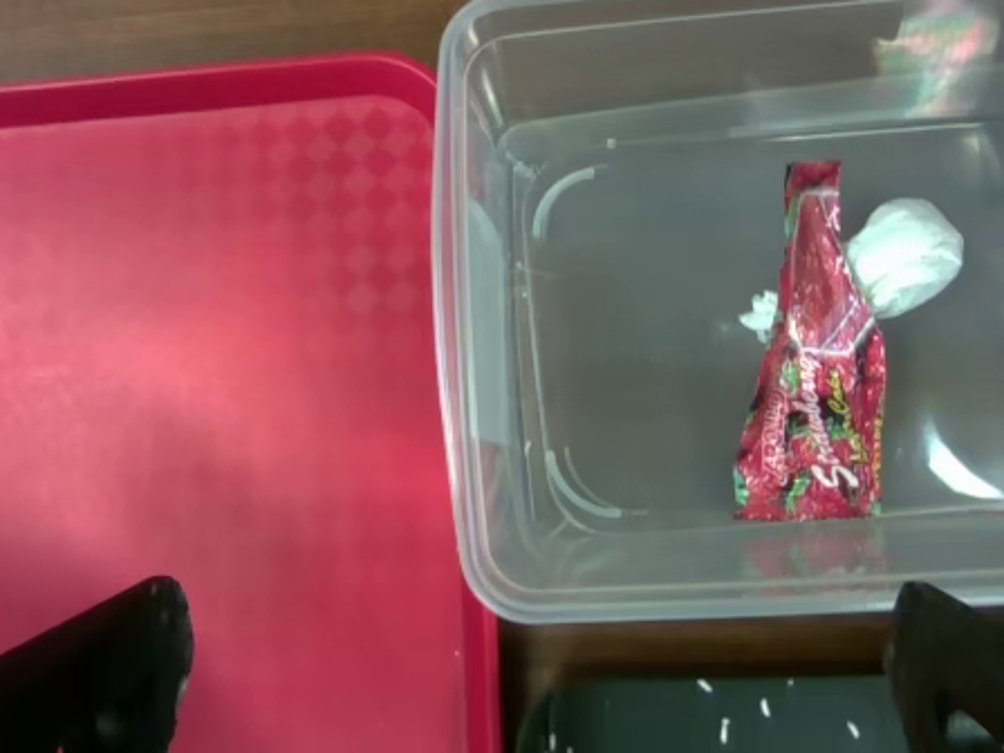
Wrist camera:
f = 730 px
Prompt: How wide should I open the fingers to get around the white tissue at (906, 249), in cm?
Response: It's about 4.1 centimetres across.

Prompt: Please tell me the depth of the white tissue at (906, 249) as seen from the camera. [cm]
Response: 26.7 centimetres or so.

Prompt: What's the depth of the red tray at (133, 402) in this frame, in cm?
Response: I'd estimate 31.2 centimetres.

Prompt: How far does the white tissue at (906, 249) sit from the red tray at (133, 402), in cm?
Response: About 32.0 centimetres, straight-line.

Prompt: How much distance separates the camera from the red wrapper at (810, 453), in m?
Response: The depth is 0.270 metres.

